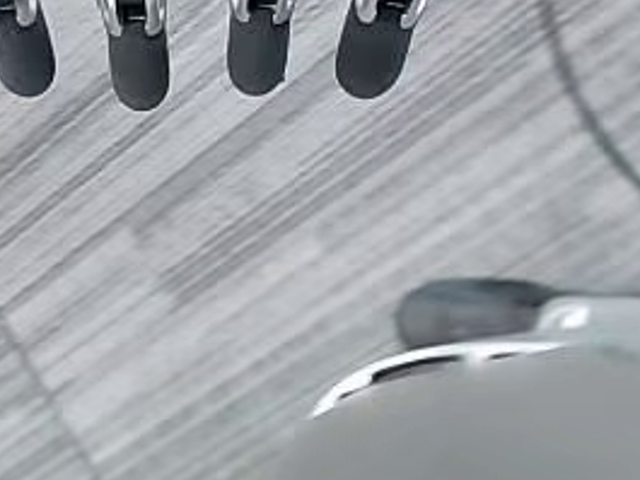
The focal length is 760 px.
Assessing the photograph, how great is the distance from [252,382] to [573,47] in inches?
12.97

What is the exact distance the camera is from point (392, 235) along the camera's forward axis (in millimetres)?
602

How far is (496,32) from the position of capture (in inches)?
23.19

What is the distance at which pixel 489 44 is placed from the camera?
0.589m

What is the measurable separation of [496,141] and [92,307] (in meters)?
0.338

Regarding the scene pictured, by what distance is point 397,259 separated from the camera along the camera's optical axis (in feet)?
1.985

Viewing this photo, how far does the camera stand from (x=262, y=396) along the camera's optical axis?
62.5cm

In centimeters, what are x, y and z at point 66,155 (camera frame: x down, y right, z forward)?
(-7.5, -21.4, 63.0)

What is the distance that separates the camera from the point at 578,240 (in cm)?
59.1

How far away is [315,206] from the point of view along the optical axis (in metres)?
0.603

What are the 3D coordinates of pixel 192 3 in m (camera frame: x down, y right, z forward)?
(-0.190, -0.101, 0.612)

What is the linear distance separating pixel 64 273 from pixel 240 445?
210 millimetres

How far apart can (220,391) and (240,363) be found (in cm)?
3.0

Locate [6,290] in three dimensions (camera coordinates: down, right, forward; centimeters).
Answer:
(4.6, -27.9, 64.4)

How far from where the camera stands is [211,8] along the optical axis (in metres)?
0.615

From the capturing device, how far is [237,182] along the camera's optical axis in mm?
609

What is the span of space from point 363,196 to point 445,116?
0.256ft

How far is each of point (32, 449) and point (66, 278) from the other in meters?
0.165
